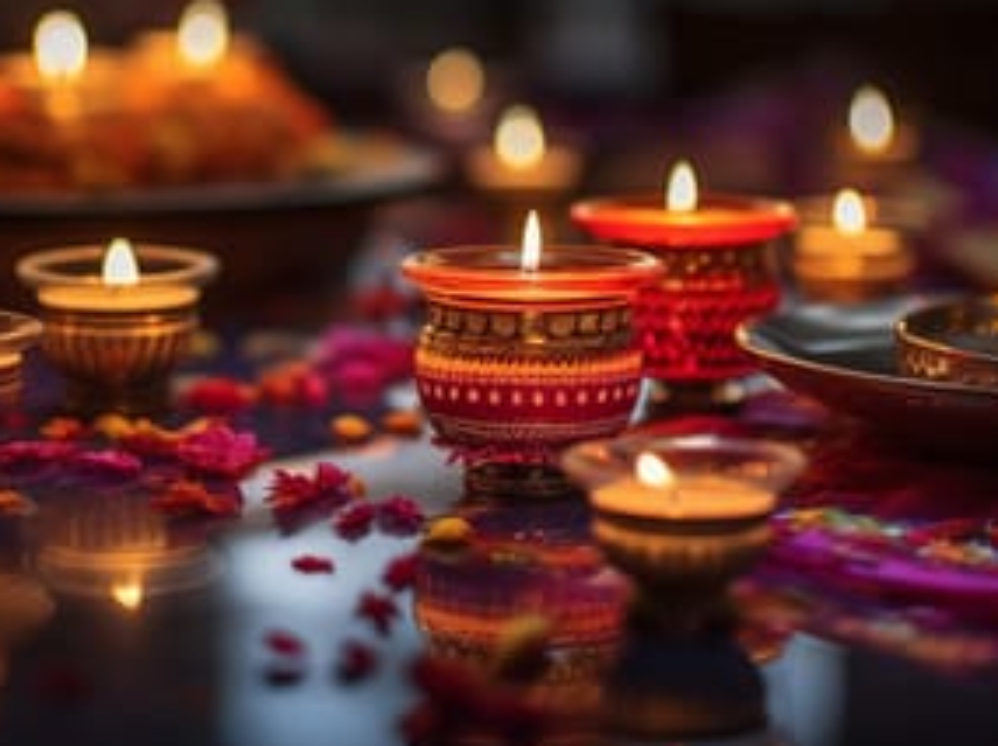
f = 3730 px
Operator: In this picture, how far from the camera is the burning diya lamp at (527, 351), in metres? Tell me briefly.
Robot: Looking through the camera, the burning diya lamp at (527, 351) is about 1.094 metres away.
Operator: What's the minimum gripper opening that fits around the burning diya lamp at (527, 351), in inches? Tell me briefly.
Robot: To grasp the burning diya lamp at (527, 351), the gripper must open about 3.0 inches.
